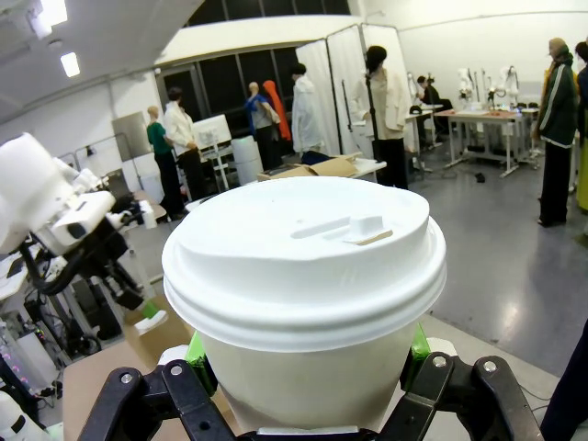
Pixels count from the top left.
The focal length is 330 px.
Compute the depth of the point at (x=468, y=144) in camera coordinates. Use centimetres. 498 cm
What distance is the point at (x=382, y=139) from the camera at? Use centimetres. 315 cm
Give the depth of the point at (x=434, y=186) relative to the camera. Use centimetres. 405 cm
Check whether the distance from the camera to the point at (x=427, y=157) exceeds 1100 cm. no
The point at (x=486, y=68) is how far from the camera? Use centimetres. 442 cm
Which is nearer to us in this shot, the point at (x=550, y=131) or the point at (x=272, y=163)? the point at (x=550, y=131)
